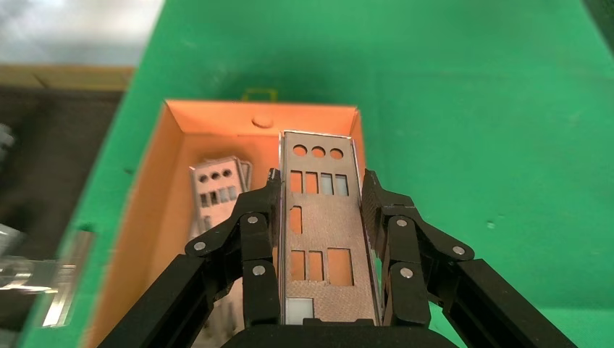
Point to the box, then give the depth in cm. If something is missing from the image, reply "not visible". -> [173, 210], 24.8 centimetres
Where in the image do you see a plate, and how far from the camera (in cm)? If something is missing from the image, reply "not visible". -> [318, 233], 15.2 centimetres
